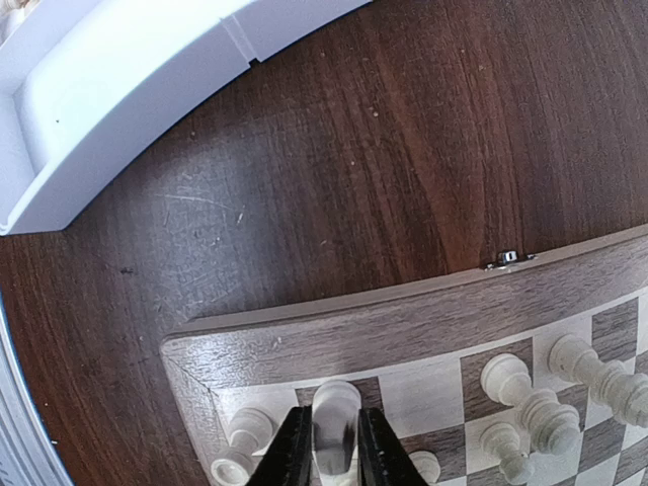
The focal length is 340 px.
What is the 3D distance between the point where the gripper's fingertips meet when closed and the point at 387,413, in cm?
3.2

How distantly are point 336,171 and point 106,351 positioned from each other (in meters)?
0.15

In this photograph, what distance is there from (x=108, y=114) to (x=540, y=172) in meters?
0.17

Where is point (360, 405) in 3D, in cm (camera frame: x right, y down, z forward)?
(1.1, 5.5, 10.5)

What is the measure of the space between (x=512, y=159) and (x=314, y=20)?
0.337 ft

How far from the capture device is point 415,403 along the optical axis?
0.12 meters

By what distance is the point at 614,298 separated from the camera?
0.357ft

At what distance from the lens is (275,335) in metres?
0.12

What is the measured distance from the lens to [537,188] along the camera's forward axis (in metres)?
0.13

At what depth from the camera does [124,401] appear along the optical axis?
148 mm

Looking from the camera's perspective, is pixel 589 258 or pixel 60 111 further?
pixel 60 111

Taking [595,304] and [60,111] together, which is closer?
[595,304]

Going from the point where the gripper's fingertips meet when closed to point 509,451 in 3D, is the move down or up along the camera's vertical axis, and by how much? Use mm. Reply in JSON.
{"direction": "down", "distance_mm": 24}

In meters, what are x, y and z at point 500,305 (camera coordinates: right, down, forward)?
(0.062, 0.023, 0.112)

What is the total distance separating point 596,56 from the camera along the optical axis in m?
0.12

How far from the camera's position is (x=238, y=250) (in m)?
0.14

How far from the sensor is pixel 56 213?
12.4cm

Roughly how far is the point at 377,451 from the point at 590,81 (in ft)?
0.61

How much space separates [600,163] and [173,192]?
7.97 inches

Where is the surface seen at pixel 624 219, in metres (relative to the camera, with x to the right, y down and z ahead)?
(0.150, -0.011, 0.130)

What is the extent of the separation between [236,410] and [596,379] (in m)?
0.13

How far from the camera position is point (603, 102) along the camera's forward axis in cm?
12.7

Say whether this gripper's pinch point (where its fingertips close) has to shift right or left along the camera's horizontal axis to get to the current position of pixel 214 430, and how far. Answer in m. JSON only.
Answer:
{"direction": "left", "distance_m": 0.048}

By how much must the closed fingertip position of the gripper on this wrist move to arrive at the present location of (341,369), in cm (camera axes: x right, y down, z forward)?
(0.3, -0.9, 2.3)

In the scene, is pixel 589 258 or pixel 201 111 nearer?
pixel 589 258
